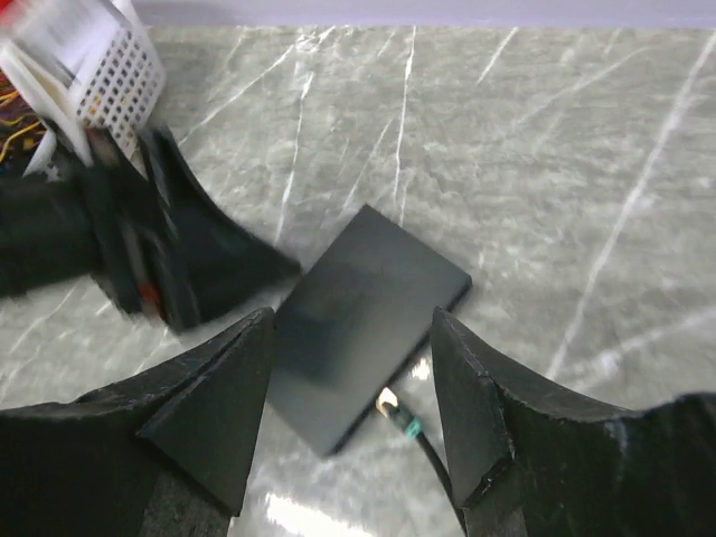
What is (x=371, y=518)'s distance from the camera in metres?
0.292

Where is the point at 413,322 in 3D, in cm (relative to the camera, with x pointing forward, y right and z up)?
(30.0, 3.2, -3.8)

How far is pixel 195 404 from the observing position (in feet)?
0.272

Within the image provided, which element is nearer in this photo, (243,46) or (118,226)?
(118,226)

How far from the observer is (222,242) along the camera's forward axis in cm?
22.9

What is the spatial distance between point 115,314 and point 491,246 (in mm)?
338

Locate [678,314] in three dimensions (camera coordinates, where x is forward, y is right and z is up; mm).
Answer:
(280, 201, -31)

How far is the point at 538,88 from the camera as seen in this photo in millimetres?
358

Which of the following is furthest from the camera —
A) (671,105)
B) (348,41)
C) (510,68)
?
(348,41)

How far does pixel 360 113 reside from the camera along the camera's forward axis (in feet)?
1.308

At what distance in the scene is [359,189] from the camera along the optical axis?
0.374 m

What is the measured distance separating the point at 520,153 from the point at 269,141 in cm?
22.8

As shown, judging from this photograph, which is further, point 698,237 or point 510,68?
point 510,68

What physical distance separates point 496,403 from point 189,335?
179 millimetres

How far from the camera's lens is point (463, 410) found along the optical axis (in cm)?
9.7

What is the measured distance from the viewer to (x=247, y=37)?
1.547 ft

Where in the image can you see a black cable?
(433, 455)

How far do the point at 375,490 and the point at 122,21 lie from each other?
0.438 metres
